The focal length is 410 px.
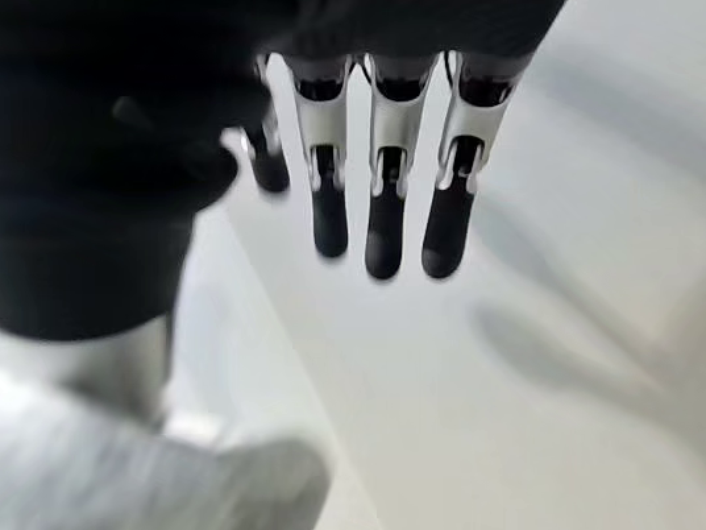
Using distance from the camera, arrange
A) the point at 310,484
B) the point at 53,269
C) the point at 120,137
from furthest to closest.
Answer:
the point at 310,484 → the point at 53,269 → the point at 120,137

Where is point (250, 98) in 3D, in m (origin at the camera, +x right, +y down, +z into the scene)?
(-0.015, -0.024, 0.060)

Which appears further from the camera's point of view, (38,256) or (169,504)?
(169,504)

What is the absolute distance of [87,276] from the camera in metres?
0.082

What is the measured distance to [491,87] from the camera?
0.324 ft

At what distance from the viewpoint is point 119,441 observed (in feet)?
0.327

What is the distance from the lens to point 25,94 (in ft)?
0.166

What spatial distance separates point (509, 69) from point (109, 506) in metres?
0.129

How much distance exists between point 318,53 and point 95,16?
0.116 ft

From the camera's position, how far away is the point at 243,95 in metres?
0.059

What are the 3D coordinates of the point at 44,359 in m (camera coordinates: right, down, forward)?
(-0.070, 0.021, 0.095)

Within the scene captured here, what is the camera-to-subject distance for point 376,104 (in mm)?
125

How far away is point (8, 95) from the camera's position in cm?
5.0

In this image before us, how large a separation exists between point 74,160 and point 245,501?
8.9cm

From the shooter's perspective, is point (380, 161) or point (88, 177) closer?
point (88, 177)

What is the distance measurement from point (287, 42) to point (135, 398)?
0.311 feet

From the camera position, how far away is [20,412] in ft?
0.313

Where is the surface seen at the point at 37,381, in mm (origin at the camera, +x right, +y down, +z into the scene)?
(-74, 27, 99)

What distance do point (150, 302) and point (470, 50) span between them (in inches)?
3.32

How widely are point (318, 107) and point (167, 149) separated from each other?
0.066 m

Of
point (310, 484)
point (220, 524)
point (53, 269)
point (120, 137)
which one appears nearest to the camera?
point (120, 137)

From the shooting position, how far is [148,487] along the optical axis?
98 millimetres

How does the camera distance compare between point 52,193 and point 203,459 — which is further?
point 203,459
